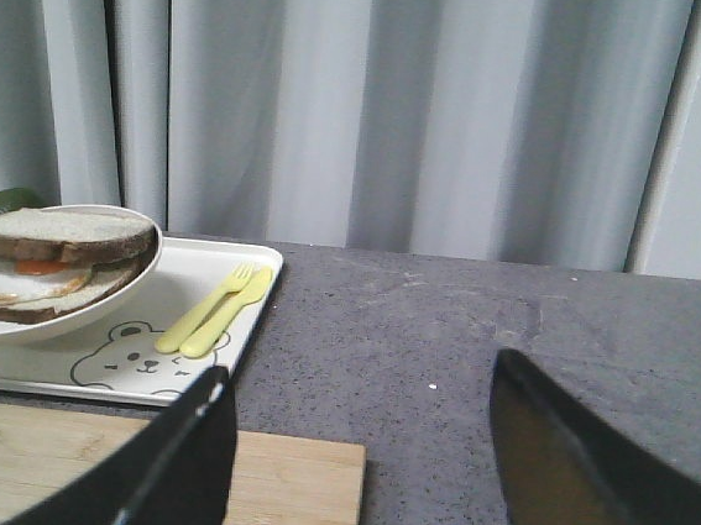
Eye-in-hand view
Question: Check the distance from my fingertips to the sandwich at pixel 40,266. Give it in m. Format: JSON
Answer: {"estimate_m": 0.447}

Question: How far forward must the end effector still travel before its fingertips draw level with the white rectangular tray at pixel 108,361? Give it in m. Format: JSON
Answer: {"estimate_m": 0.327}

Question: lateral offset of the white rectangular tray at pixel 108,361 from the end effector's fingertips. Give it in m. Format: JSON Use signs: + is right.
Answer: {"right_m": -0.205}

